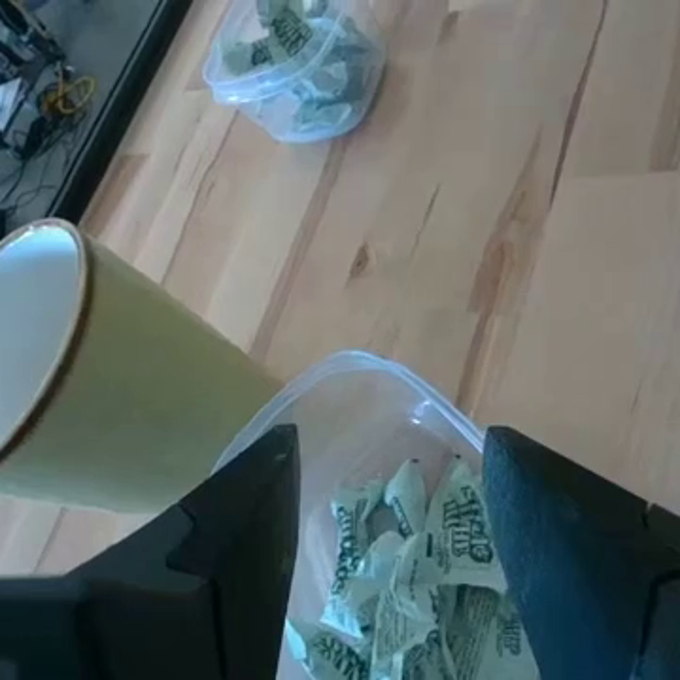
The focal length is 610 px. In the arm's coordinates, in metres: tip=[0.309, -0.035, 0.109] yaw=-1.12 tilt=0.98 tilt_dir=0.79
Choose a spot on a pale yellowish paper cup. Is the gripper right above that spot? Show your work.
Pale yellowish paper cup: at (82, 403)
Going straight down, the gripper lands at: (531, 568)
Offset right in the picture ≈ -0.104 m
Offset up in the picture ≈ 0.039 m
Picture right, in the arm's axes = (cos(yaw), sin(yaw)) = (cos(-1.12), sin(-1.12)) = (0.436, -0.900)
Picture up, in the arm's axes = (-sin(yaw), cos(yaw)) = (0.900, 0.436)
Move = offset right * picture right + offset up * picture up = -0.104 * (0.436, -0.900) + 0.039 * (0.900, 0.436) = (-0.010, 0.111) m
Target = tip + move = (0.309, -0.035) + (-0.010, 0.111) = (0.299, 0.076) m
Distance to move = sqrt((-0.010)^2 + 0.111^2) = 0.111 m
Lined up (within 0.02 m)? 0.111 >= 0.02, so no
